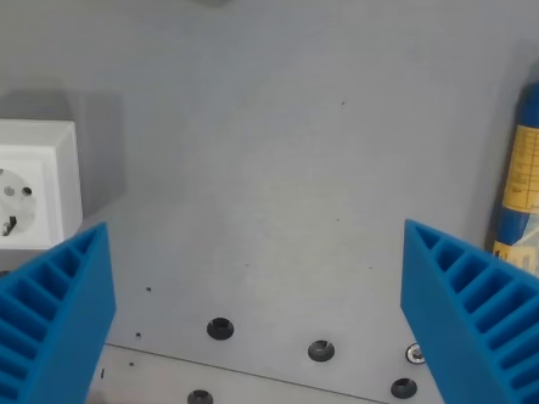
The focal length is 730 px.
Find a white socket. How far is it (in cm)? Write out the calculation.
Pixel: (11, 178)
Endpoints: (10, 119), (10, 247)
Span in the image = 247 - 119 = 128 px
Physical span: about 7.3 cm
Distance from the camera = focal length * physical span / span in the image = 730 * 7.3 / 128 = 41.6 cm
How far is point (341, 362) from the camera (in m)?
0.502
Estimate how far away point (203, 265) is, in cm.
47.0
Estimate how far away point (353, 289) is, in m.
0.478
